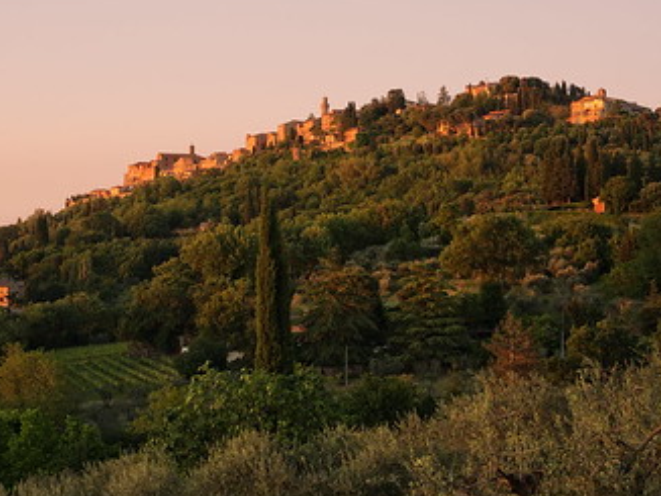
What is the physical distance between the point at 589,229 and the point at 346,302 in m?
22.9

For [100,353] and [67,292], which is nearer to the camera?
[100,353]

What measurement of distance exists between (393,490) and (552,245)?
49127mm

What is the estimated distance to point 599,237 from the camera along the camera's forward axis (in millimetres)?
56631

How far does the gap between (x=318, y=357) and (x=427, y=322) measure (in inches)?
192

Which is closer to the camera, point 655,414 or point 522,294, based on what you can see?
point 655,414

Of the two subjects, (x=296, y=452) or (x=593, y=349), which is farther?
(x=593, y=349)

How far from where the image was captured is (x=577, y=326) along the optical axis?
38.1m

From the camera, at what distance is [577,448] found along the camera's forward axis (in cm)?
658

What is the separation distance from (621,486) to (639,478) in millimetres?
156

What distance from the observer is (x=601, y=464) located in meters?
5.89

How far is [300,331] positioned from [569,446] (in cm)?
3732

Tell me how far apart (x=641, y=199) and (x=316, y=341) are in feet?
110

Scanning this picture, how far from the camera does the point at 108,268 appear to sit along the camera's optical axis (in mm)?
77992

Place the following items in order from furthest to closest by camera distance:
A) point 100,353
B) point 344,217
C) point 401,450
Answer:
point 344,217 → point 100,353 → point 401,450

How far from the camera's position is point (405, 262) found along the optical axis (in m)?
60.3

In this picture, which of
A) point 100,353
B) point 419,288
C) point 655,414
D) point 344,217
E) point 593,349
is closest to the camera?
point 655,414

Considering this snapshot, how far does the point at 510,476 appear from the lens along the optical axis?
17.8ft

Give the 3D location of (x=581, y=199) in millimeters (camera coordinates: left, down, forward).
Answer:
(-19688, -3828, 74257)

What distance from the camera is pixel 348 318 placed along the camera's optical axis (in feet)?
134

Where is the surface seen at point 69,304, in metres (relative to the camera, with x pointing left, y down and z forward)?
(16.43, 3.57, 57.71)

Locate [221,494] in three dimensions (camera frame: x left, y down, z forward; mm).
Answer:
(1372, 3089, 11599)

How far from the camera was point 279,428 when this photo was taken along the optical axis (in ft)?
57.4
